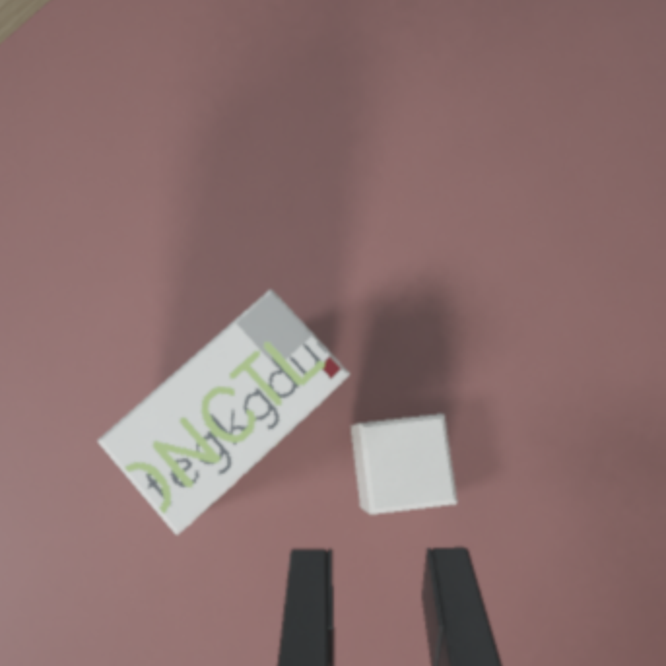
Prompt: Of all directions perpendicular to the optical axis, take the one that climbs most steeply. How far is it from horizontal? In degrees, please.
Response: 11

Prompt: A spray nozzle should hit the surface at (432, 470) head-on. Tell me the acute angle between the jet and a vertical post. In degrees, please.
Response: 0

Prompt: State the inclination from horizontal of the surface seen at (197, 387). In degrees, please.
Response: 0

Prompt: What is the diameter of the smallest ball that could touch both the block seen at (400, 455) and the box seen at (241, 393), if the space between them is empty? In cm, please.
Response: 1.3

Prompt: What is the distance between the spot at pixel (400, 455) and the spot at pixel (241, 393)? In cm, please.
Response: 6.7

